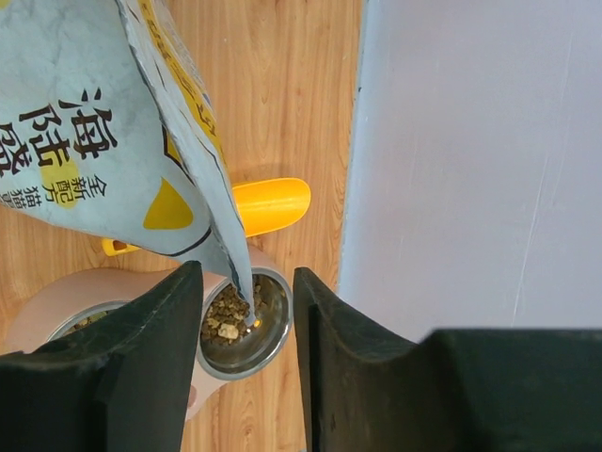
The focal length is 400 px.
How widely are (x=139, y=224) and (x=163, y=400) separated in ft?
0.267

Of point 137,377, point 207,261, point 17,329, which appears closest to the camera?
point 137,377

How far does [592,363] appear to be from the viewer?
35mm

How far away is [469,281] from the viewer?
491 millimetres

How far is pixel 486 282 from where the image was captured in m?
0.476

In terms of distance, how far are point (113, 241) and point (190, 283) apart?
0.925 ft

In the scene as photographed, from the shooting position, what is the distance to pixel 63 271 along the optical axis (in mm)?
360

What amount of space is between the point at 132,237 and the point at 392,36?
486 millimetres

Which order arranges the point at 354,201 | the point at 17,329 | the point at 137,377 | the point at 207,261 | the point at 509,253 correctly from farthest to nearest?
the point at 354,201, the point at 509,253, the point at 17,329, the point at 207,261, the point at 137,377

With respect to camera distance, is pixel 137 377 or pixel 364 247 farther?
pixel 364 247

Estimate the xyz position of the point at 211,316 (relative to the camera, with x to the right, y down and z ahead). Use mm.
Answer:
(-103, 104, 454)

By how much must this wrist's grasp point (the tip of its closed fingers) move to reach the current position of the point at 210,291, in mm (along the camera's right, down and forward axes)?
(-74, 50, 262)

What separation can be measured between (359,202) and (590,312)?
0.290 meters

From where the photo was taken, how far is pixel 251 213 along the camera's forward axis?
429mm

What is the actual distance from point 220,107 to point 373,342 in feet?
1.295

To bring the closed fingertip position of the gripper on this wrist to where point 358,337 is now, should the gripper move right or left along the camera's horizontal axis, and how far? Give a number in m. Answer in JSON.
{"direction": "right", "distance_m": 0.032}

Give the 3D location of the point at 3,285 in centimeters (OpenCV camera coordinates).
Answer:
(-26.2, 5.3, 33.0)

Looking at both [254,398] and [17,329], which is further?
[254,398]

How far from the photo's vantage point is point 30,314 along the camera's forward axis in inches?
13.16

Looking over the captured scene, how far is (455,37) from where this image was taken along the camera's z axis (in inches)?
18.57

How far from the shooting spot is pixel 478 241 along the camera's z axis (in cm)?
47.9

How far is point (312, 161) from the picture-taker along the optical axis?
533mm

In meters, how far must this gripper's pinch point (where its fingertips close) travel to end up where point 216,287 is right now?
0.278

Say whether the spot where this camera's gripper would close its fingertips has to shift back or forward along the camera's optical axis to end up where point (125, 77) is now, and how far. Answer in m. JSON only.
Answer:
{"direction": "back", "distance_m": 0.020}

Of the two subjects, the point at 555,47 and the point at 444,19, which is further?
the point at 444,19

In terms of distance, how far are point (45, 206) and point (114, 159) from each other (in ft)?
0.163

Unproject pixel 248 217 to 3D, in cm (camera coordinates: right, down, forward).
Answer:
(-5.7, -1.0, 42.9)
